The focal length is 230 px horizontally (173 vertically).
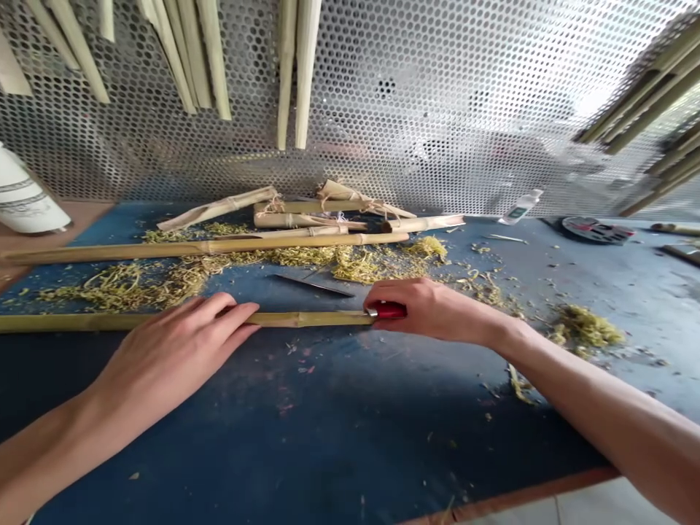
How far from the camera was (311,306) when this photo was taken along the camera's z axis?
1.050 feet

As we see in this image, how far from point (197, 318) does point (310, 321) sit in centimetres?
12.3

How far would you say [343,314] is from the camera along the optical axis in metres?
0.289

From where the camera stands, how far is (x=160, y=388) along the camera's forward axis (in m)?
0.167

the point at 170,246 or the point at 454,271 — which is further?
the point at 454,271

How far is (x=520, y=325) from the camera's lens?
237 millimetres

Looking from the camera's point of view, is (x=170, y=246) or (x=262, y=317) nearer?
(x=262, y=317)

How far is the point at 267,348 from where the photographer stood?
0.844 feet

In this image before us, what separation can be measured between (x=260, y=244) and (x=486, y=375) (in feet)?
1.286

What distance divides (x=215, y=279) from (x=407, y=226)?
388 millimetres

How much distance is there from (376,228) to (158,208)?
0.466 metres

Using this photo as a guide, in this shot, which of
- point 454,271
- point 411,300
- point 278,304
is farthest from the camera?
point 454,271

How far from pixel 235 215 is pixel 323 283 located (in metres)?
0.297

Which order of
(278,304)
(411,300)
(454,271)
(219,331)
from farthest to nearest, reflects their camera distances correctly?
(454,271), (278,304), (411,300), (219,331)

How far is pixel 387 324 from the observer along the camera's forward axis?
28.5 cm

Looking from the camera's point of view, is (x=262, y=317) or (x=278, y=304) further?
(x=278, y=304)

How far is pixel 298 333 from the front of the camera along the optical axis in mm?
279

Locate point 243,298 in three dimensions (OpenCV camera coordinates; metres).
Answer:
(-0.148, 0.067, 0.309)

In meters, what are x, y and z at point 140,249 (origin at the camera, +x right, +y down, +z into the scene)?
(-0.305, -0.026, 0.314)

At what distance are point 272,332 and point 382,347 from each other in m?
0.136

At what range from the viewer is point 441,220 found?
0.536 m

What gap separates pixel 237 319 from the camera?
8.93 inches

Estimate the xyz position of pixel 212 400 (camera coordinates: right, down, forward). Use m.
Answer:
(-0.130, 0.173, 0.207)
